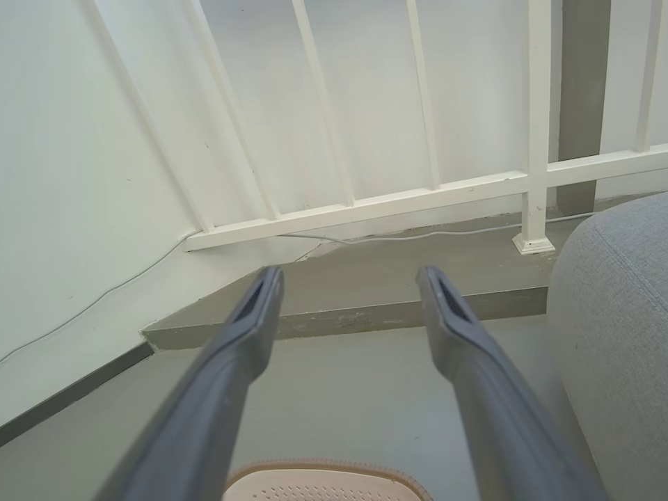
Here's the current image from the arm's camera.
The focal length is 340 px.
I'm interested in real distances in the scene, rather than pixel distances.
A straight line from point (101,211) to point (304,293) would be 0.504 m long.
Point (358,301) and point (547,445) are 0.721 m apart.
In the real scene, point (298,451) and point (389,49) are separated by 0.882 m, point to point.
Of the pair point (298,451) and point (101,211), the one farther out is point (101,211).
